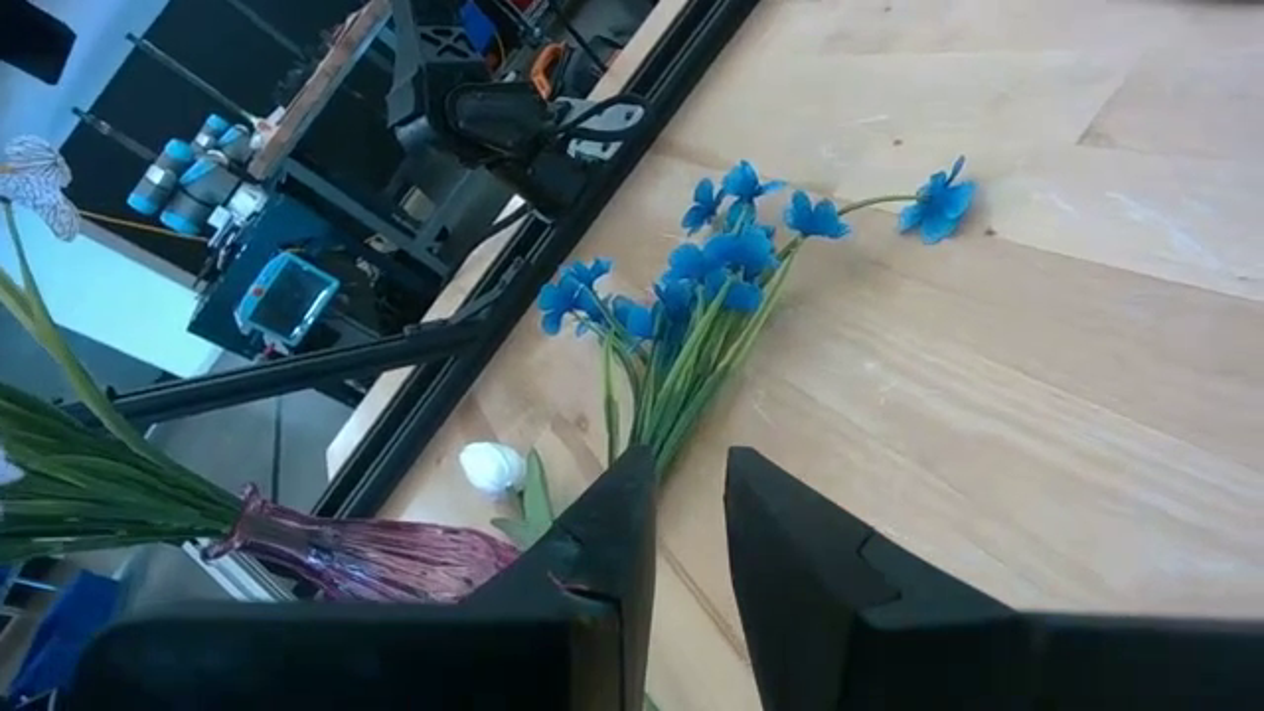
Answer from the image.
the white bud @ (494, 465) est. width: 4 centimeters
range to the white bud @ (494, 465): 38 centimeters
